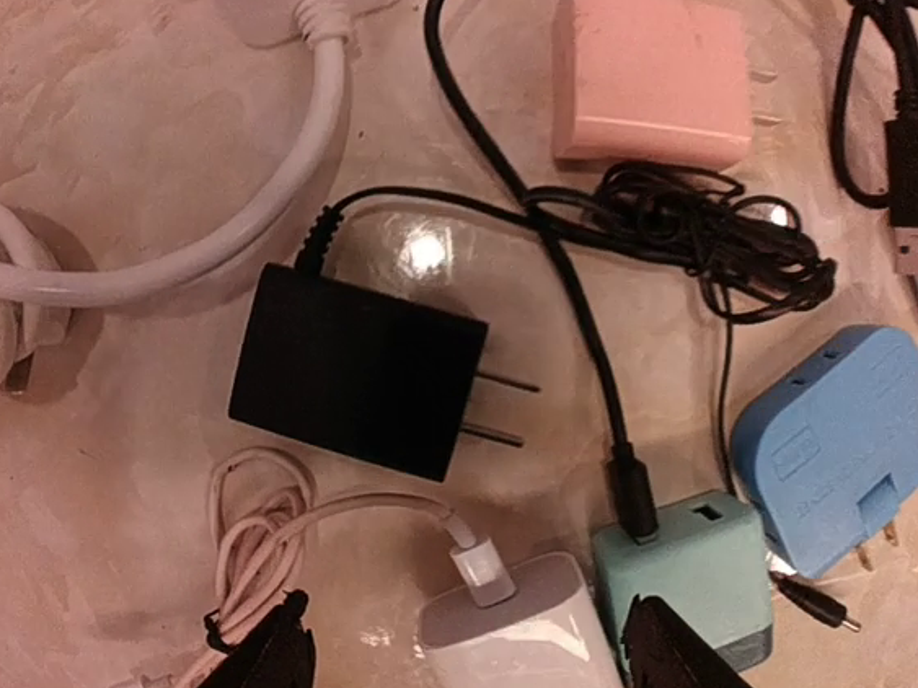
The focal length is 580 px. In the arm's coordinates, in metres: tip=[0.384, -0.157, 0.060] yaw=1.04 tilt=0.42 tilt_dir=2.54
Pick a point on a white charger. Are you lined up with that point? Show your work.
White charger: at (525, 662)
Where the gripper would land: (461, 561)
Gap right in the image ≈ 0.014 m
Gap up in the image ≈ -0.023 m
Image right, in the arm's axes = (cos(yaw), sin(yaw)) = (cos(1.04), sin(1.04)) = (0.506, 0.862)
Image up, in the arm's axes = (-sin(yaw), cos(yaw)) = (-0.862, 0.506)
Move = gap right × image right + gap up × image up = 0.014 × (0.506, 0.862) + (-0.023) × (-0.862, 0.506) = (0.027, 0.000) m
Target = tip + move = (0.384, -0.157) + (0.027, 0.000) = (0.411, -0.157) m
Distance to move = √(0.027² + 0.000²) = 0.027 m
Lined up (within 0.02 m)? 0.027 ≥ 0.02, so no
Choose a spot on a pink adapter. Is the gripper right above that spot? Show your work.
Pink adapter: at (651, 66)
Where the gripper would land: (461, 561)
Gap right in the image ≈ 0.043 m
Gap up in the image ≈ 0.109 m
Image right, in the arm's axes = (cos(yaw), sin(yaw)) = (cos(1.04), sin(1.04)) = (0.506, 0.862)
Image up, in the arm's axes = (-sin(yaw), cos(yaw)) = (-0.862, 0.506)
Move = gap right × image right + gap up × image up = 0.043 × (0.506, 0.862) + 0.109 × (-0.862, 0.506) = (-0.072, 0.092) m
Target = tip + move = (0.384, -0.157) + (-0.072, 0.092) = (0.312, -0.065) m
Distance to move = √((-0.072)² + 0.092²) = 0.117 m
Lined up (within 0.02 m)? 0.117 ≥ 0.02, so no
